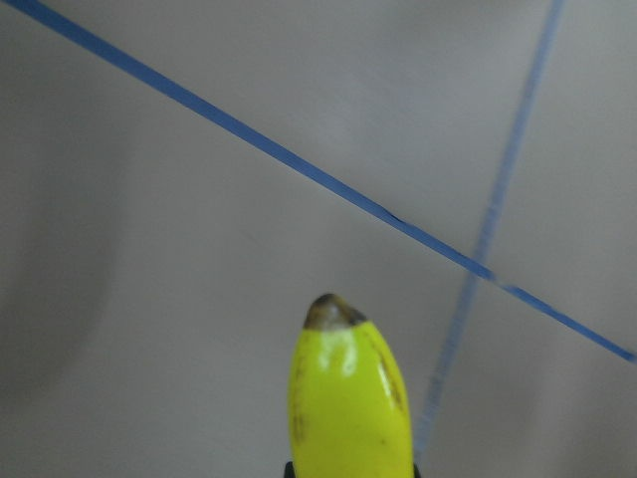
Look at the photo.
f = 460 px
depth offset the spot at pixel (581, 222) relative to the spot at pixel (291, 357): 162 millimetres
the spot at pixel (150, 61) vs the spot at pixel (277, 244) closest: the spot at pixel (150, 61)
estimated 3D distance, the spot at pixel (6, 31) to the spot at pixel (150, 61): 74 millimetres
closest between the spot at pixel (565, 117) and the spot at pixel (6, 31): the spot at pixel (6, 31)
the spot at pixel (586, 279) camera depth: 515 millimetres
